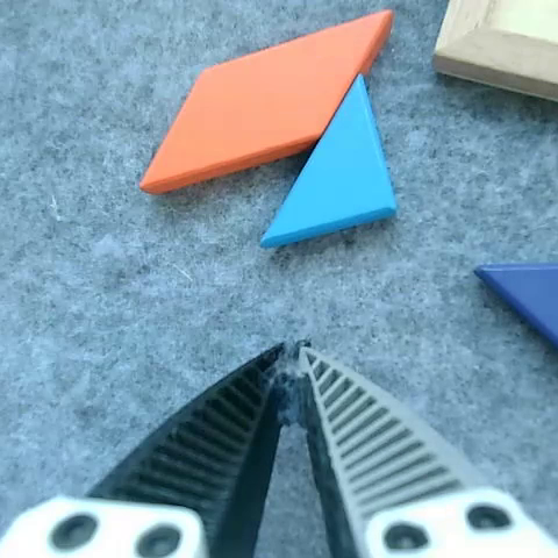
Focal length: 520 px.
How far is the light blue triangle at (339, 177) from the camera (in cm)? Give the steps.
Real size ~ 2.5 cm
Opposite edges: (309, 159), (396, 210)
Size in pixels = sqrt((396 - 309)**2 + (210 - 159)**2) = 101 px
Distance from the camera = focal length * real size / size in pixels = 520 * 2.5 / 101 = 12.9 cm
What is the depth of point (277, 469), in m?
0.134
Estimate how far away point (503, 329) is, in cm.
12.6
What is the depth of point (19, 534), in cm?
7.0
